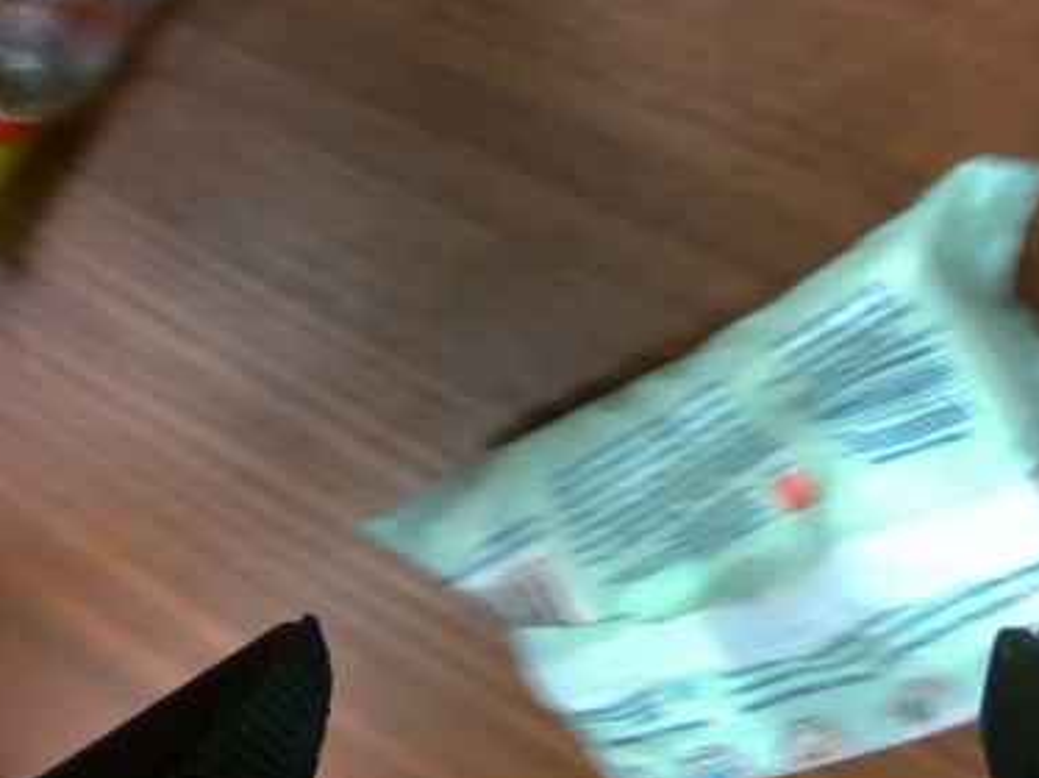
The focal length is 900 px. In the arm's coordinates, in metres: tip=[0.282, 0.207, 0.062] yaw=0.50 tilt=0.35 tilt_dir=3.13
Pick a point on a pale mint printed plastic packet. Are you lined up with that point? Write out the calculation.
Pale mint printed plastic packet: at (759, 545)
Where the gripper would land: (741, 504)
Offset right in the image ~ 0.003 m
Offset up in the image ~ -0.006 m
Image right, in the arm's axes = (cos(yaw), sin(yaw)) = (cos(0.50), sin(0.50)) = (0.878, 0.479)
Image up, in the arm's axes = (-sin(yaw), cos(yaw)) = (-0.479, 0.878)
Move = offset right * image right + offset up * image up = 0.003 * (0.878, 0.479) + (-0.006) * (-0.479, 0.878) = (0.006, -0.004) m
New position = tip + move = (0.282, 0.207) + (0.006, -0.004) = (0.288, 0.203) m
Distance to move = sqrt(0.006**2 + (-0.004)**2) = 0.007 m
Lined up (within 0.02 m)? 0.007 < 0.02, so yes
